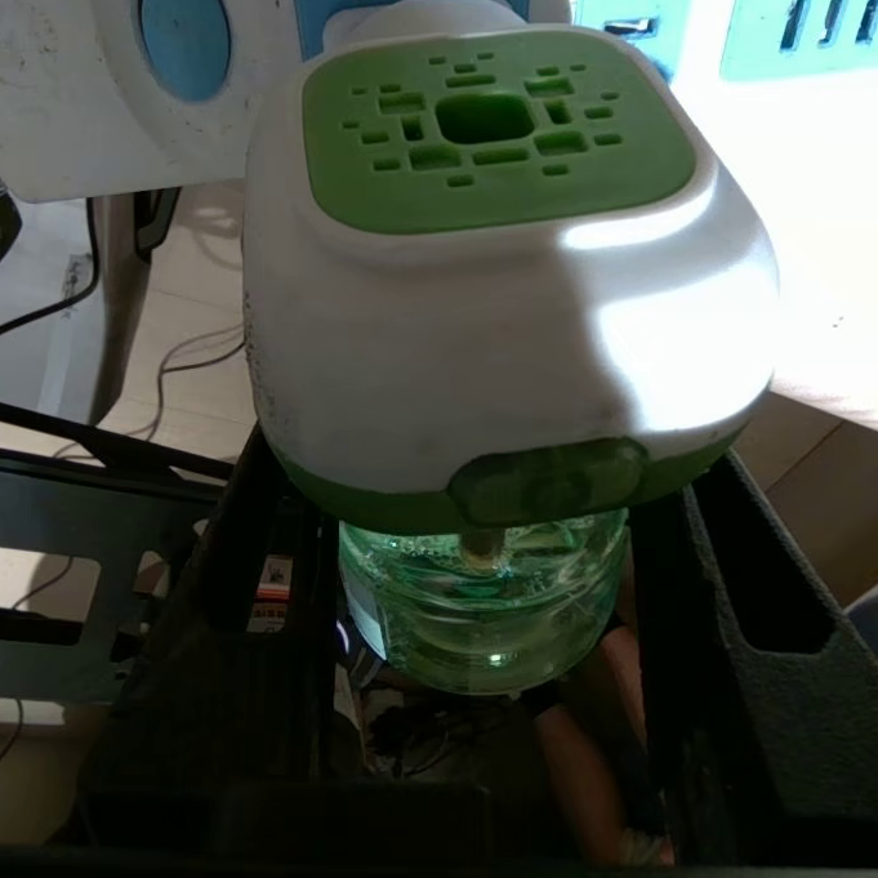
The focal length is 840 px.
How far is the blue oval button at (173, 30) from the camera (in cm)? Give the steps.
Actual size ~ 1.3 cm
Edges: (141, 39), (226, 18)
Size in pixels = sqrt((226 - 141)**2 + (39 - 18)**2) = 88 px
Depth = focal length * actual size / size in pixels = 840 * 1.3 / 88 = 12.4 cm
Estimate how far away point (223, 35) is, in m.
0.121
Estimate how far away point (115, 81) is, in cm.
12.4
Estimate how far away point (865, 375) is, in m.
0.245
